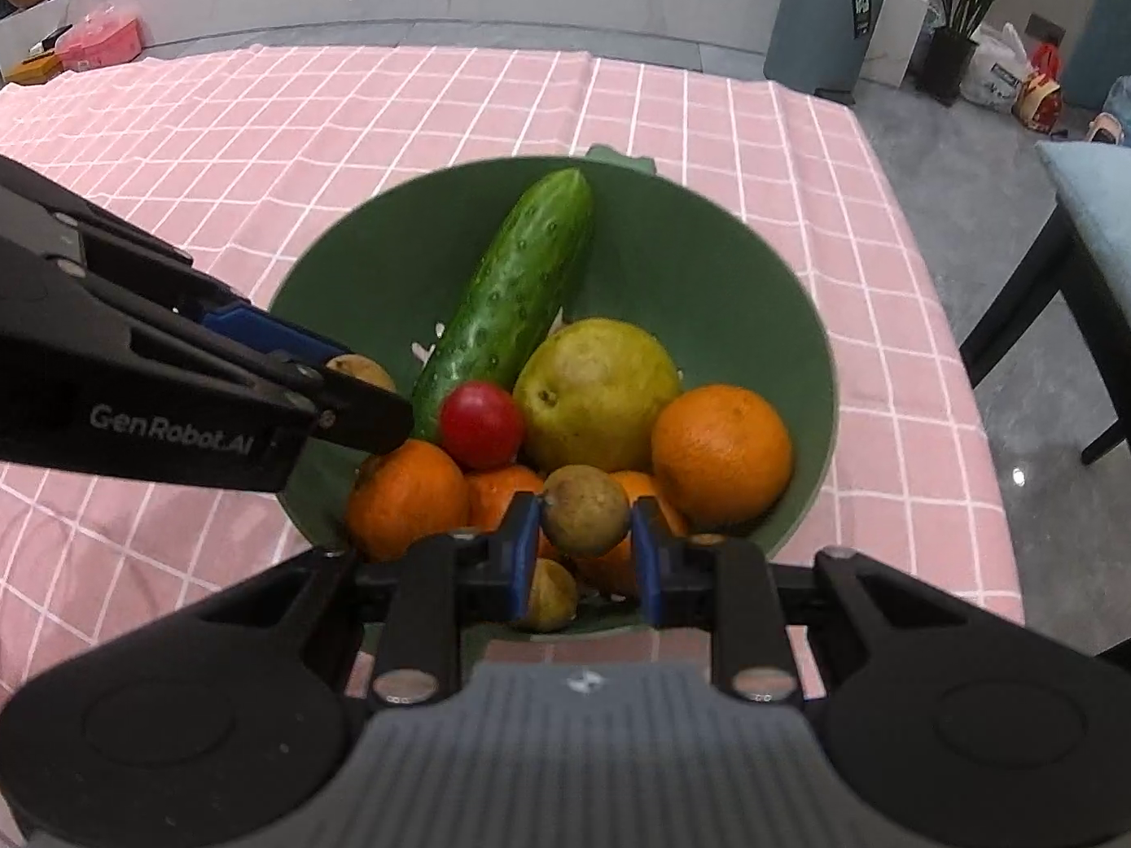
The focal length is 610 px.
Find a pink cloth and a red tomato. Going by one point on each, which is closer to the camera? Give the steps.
Pink cloth: at (239, 154), depth ~ 37.5 cm
Red tomato: at (480, 418), depth ~ 19.1 cm
Comparison: 19.1 < 37.5
Closer: red tomato
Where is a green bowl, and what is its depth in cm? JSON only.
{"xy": [674, 267], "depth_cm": 25.1}
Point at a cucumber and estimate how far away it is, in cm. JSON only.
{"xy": [524, 274], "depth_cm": 22.5}
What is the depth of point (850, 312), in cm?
31.7
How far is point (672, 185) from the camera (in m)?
0.238
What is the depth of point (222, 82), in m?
0.452
